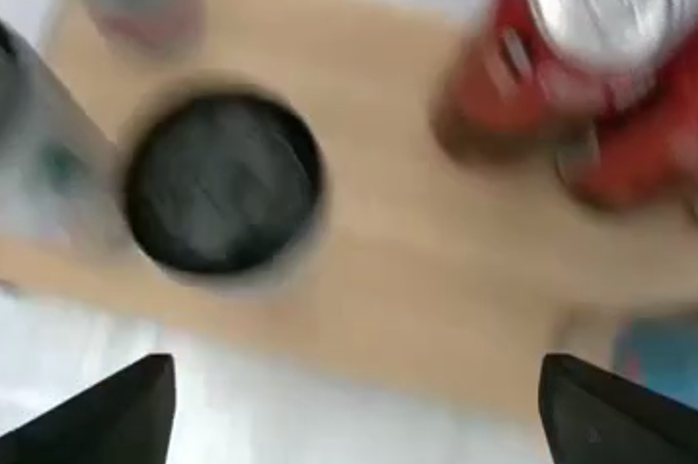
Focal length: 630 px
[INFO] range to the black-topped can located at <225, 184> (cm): 17.2
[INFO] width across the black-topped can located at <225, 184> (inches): 2.1
